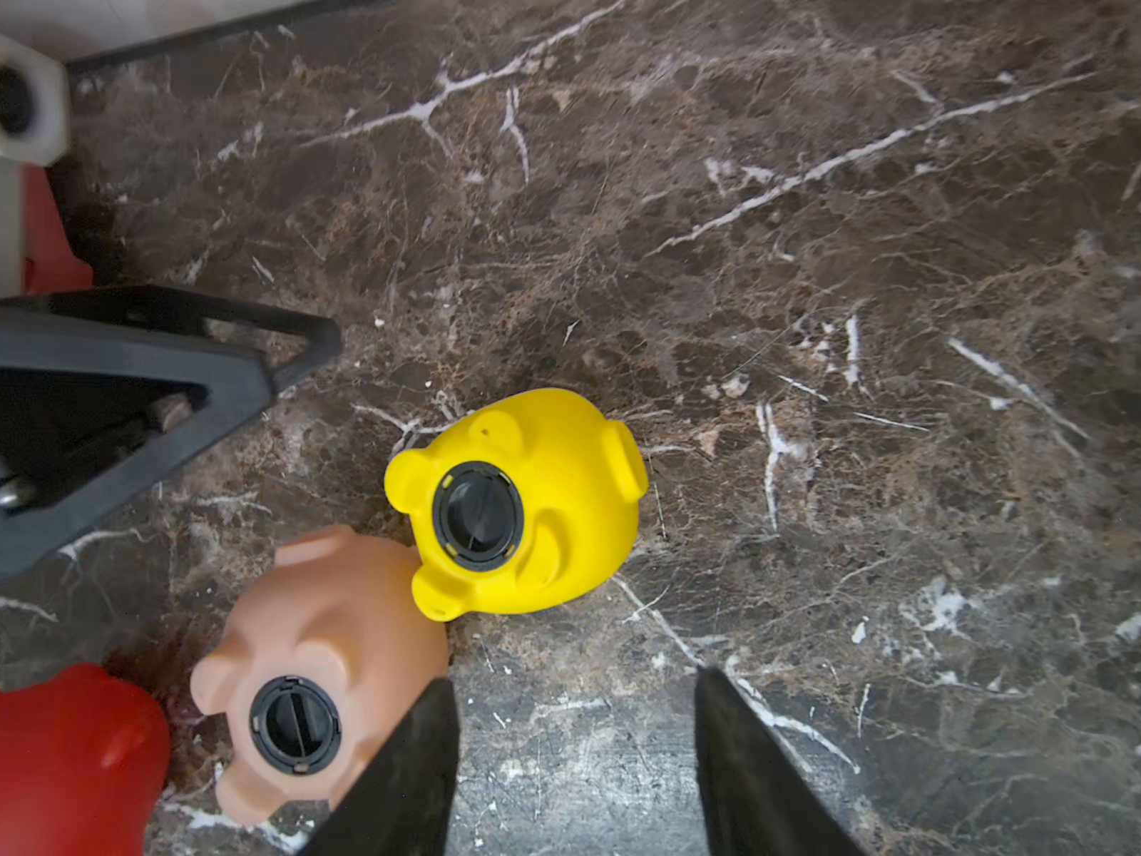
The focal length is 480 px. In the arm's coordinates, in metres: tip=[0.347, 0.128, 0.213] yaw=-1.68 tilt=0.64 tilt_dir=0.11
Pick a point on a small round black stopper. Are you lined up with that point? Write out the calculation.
Small round black stopper: at (476, 506)
Spot straight below the gripper: (633, 570)
Error right in the image ~ -0.065 m
Error up in the image ~ 0.035 m
Image right, in the arm's axes = (cos(yaw), sin(yaw)) = (cos(-1.68), sin(-1.68)) = (-0.109, -0.994)
Image up, in the arm's axes = (-sin(yaw), cos(yaw)) = (0.994, -0.109)
Move = error right * image right + error up * image up = -0.065 * (-0.109, -0.994) + 0.035 * (0.994, -0.109) = (0.042, 0.061) m
Target = tip + move = (0.347, 0.128) + (0.042, 0.061) = (0.389, 0.189) m
Length of the move = sqrt(0.042**2 + 0.061**2) = 0.074 m
Lined up (within 0.02 m)? 0.074 >= 0.02, so no
